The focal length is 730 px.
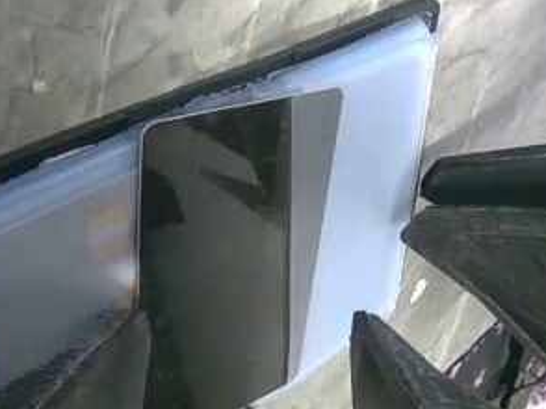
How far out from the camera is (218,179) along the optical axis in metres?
0.152

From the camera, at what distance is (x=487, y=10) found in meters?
0.225

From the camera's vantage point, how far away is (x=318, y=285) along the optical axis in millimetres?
197

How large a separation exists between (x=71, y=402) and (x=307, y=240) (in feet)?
0.314

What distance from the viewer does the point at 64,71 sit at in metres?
0.125

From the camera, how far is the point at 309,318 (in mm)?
199

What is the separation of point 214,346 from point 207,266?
2.4 cm

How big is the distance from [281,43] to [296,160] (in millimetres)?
26

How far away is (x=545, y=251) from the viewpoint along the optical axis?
185 millimetres

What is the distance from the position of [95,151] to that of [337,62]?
6.3 cm

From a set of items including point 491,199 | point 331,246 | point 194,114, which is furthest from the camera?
point 491,199

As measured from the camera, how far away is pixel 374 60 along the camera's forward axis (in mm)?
174

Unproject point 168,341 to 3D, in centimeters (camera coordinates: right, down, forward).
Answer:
(-2.3, 3.0, 16.0)

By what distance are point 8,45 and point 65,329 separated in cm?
5.3

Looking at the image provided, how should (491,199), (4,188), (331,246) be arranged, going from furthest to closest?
(491,199), (331,246), (4,188)

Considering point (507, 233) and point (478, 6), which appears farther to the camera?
point (478, 6)

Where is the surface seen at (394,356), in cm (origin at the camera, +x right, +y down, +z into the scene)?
(1.9, 2.3, 11.2)

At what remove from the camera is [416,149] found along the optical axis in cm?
20.4

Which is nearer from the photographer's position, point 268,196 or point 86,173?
point 86,173

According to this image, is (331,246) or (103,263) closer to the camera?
(103,263)

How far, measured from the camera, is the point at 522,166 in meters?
0.206

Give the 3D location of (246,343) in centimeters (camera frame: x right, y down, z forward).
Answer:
(-0.7, 3.5, 18.2)

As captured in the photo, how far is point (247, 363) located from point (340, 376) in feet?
0.247
